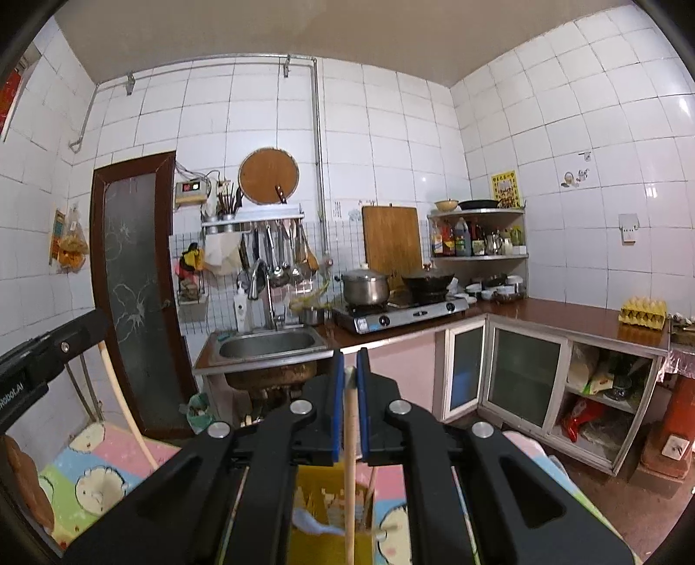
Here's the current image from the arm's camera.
<question>What's the distance to the sink at (267, 346) from the camera position, in m?</question>
<answer>About 1.18 metres.</answer>
<question>Straight-line distance, the sink at (267, 346) to the spot at pixel (456, 254), in m?</question>
<answer>About 1.41 metres.</answer>
<question>In this picture, how far from the camera is the spot at pixel (247, 248), in m?</question>
<answer>About 1.42 metres.</answer>
<question>Roughly how much farther back than the spot at pixel (134, 174) is the spot at pixel (456, 254), in m?</question>
<answer>About 0.65 metres.</answer>
